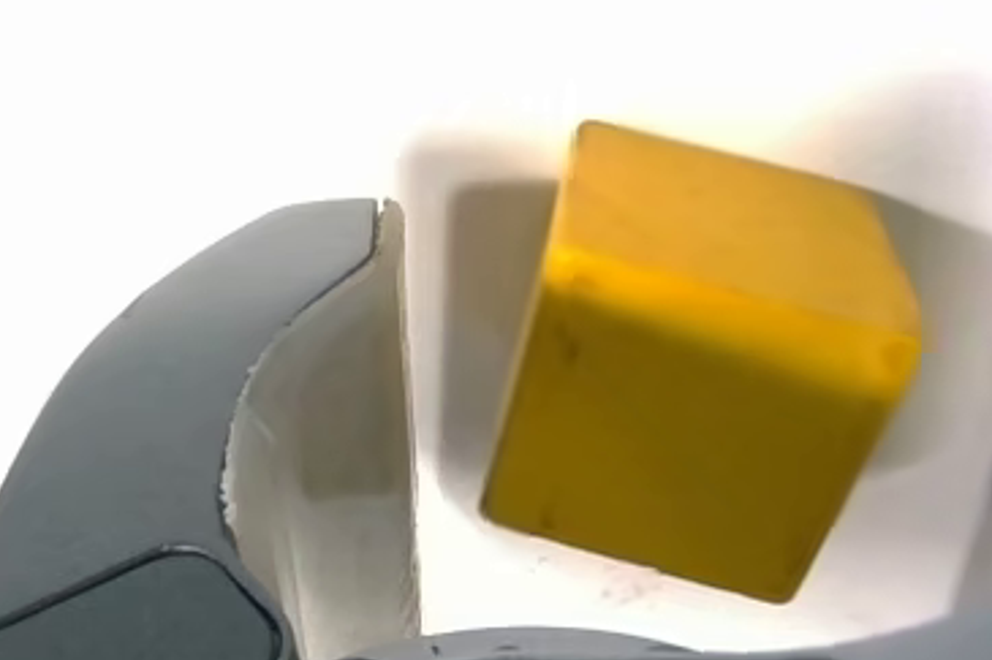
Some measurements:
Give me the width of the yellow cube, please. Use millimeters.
39
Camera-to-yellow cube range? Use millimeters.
113
